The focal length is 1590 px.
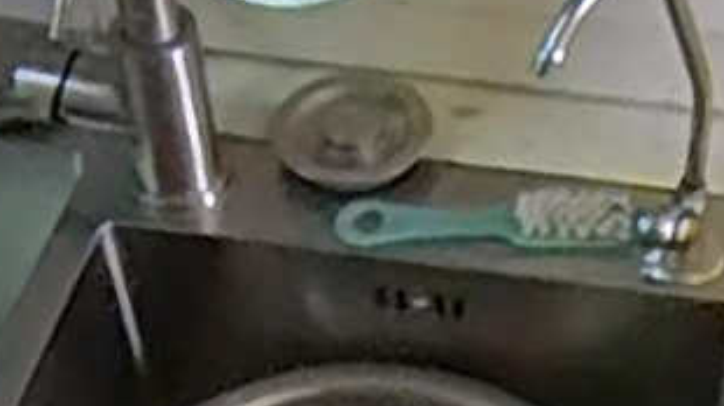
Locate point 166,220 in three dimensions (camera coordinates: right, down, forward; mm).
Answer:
(-102, 9, 845)

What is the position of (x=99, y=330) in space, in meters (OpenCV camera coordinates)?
(-0.138, 0.067, 0.848)

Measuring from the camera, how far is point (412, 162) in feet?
2.802

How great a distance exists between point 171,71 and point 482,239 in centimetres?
17.6

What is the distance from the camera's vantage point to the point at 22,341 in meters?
0.782

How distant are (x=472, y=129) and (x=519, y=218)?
0.074 m

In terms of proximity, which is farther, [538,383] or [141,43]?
[538,383]

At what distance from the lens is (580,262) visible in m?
0.797

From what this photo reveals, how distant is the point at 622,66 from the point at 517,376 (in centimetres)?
19.9

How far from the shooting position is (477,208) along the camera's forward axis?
82.5cm

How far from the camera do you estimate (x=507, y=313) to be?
0.924m

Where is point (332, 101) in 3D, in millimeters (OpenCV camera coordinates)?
(-16, -55, 860)

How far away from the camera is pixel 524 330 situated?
0.923m

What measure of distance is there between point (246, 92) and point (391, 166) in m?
0.087

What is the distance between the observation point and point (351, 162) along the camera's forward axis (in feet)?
2.792

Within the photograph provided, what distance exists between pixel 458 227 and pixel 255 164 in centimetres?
11.6

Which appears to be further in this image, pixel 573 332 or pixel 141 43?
pixel 573 332

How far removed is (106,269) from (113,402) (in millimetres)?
84

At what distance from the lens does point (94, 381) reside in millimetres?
848

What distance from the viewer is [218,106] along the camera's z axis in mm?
849

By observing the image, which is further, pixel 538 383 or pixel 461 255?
pixel 538 383
